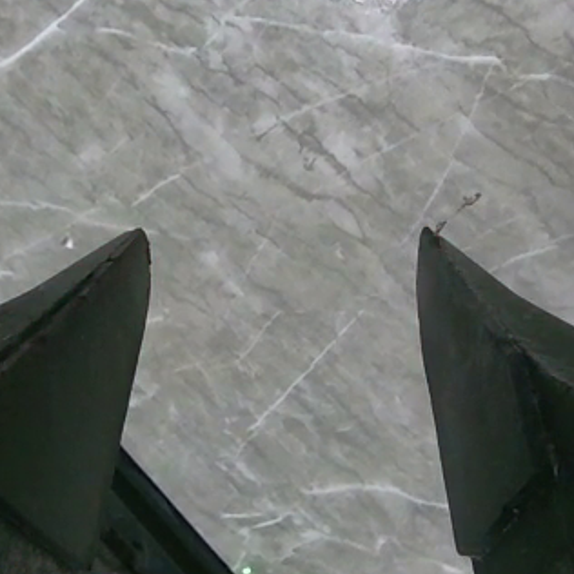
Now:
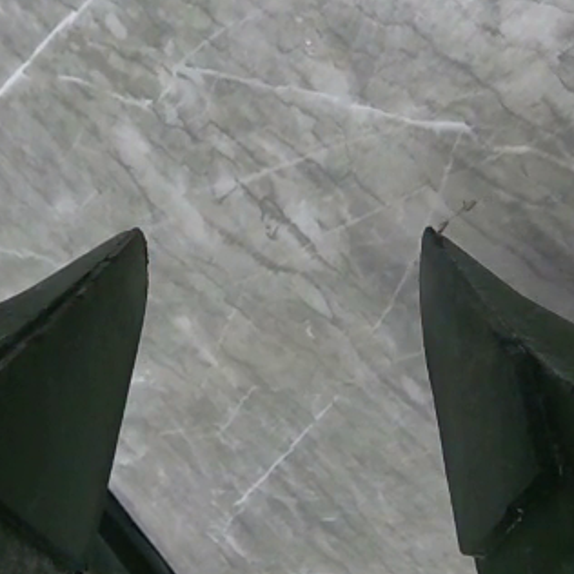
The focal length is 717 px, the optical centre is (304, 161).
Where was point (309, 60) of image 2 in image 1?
[357, 7]
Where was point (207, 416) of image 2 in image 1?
[228, 346]
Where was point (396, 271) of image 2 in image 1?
[426, 189]
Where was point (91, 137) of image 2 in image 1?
[127, 85]
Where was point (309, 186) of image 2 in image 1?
[349, 118]
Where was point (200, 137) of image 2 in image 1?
[244, 80]
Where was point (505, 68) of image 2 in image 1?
[534, 9]
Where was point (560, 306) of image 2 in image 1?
[570, 207]
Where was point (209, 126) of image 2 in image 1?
[254, 69]
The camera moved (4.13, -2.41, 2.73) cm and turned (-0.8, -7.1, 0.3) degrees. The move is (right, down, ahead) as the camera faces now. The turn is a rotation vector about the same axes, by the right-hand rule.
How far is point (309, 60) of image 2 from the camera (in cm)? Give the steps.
In image 1: (357, 7)
Lens distortion: small
With the camera's turn undone = (357, 7) rotated by (0.8, 7.1, -0.3) degrees = (447, -7)
Parallax in x = 447 - 309 = 138 px
Pixels from centre = 447 - 304 = 143 px
Depth = (focal length × move right - pixels from centre × move ahead) / parallax = (717 × 4.13 - 143 × 2.73) / 138 = (2961.21 - 390.39) / 138 = 2570.82 / 138 = 18.6 cm
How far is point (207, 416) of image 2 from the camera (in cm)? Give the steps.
In image 1: (228, 346)
Lens distortion: small
With the camera's turn undone = (228, 346) rotated by (0.8, 7.1, -0.3) degrees = (318, 335)
Parallax in x = 318 - 207 = 111 px
Pixels from centre = 318 - 304 = 14 px
Depth = (focal length × move right - pixels from centre × move ahead) / parallax = (717 × 4.13 - 14 × 2.73) / 111 = (2961.21 - 38.22) / 111 = 2922.99 / 111 = 26.3 cm
